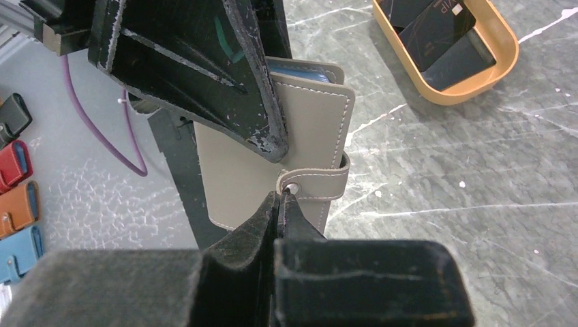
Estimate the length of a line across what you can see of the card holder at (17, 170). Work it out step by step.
Actual size ≈ 8.4 cm
Edge pixels: (16, 140), (16, 185)
Size in the image = 185 - 140 = 45 px
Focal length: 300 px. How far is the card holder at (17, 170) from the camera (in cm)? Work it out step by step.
Distance = focal length · actual size / size in the image = 300 · 8.4 / 45 = 56.0 cm
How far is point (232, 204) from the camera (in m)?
0.18
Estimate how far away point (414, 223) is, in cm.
34.9
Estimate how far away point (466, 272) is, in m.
0.33
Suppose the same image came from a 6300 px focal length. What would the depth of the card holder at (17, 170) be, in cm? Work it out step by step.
Distance = focal length · actual size / size in the image = 6300 · 8.4 / 45 = 1176.0 cm
